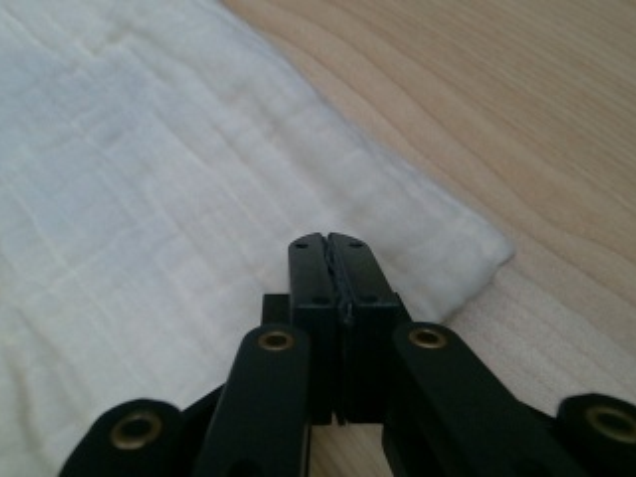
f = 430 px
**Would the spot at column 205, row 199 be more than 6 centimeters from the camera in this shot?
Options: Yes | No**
Yes

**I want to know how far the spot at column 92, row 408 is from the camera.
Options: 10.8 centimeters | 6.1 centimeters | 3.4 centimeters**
10.8 centimeters

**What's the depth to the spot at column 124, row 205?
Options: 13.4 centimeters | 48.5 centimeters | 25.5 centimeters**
13.4 centimeters

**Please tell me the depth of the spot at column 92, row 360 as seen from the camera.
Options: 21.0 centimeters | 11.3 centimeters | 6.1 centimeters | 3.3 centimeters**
11.3 centimeters

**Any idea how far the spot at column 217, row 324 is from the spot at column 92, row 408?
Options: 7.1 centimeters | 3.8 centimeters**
3.8 centimeters

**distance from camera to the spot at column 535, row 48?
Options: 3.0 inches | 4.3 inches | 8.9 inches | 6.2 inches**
6.2 inches

